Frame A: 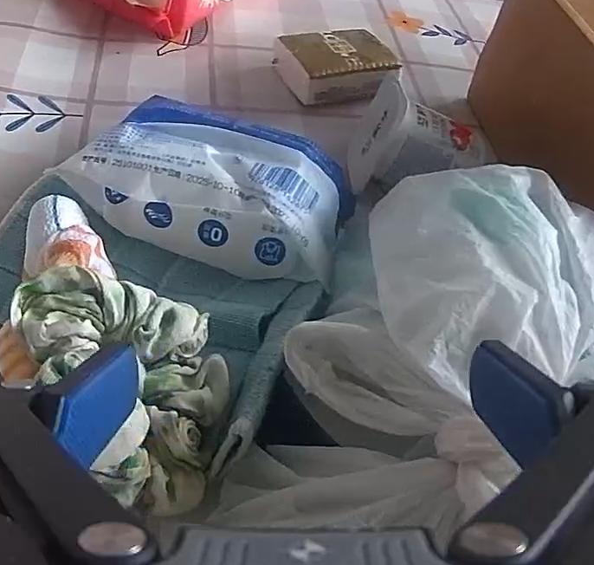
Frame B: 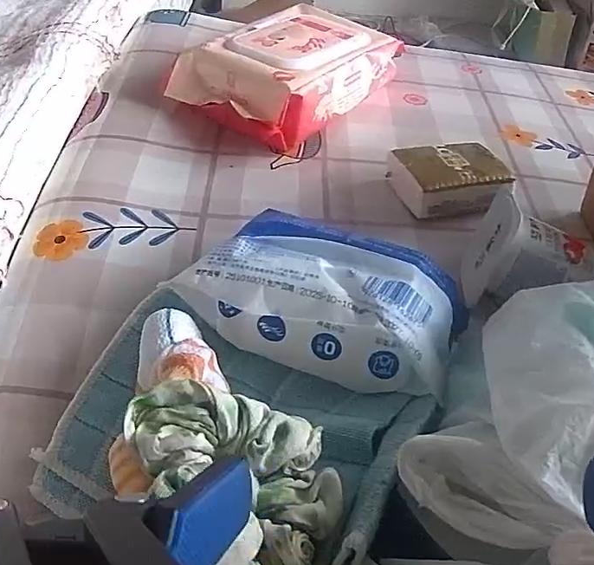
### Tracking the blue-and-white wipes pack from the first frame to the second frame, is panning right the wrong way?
no

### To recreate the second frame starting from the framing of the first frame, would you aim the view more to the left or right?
left

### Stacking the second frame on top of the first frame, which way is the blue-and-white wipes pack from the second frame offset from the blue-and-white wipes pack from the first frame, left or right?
right

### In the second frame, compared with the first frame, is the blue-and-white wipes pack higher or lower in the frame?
lower

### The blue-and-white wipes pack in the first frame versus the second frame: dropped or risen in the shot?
risen

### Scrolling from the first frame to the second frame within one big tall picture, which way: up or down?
up

